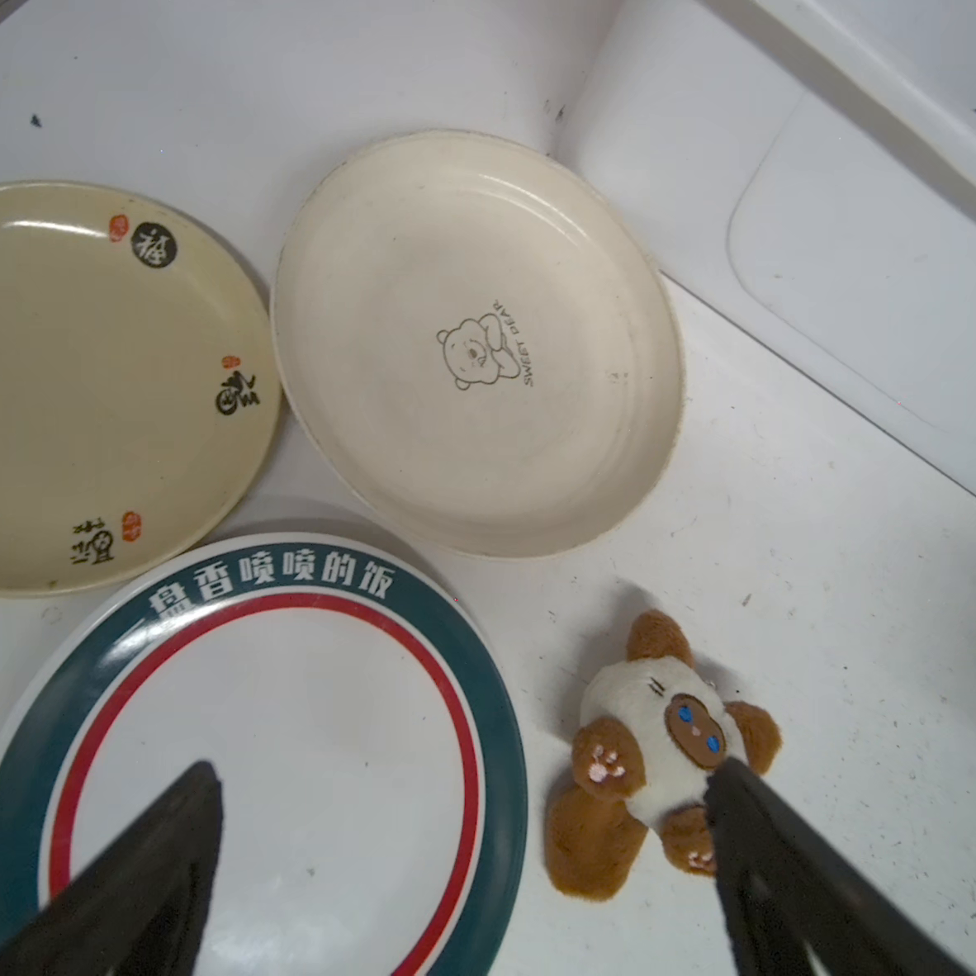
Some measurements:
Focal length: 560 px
Question: Should a rope on the panda toy be pulled rightwards to centre it in the frame?
Answer: no

Question: If air were blown at the yellowish plate at (32, 390) from the outside inward toward the photo's middle, which way would the yellowish plate at (32, 390) be pushed, left or right?
Answer: right

Question: If the camera were rotated 180 degrees about its viewing axis, would the panda toy appear to the right of the gripper?
Answer: no

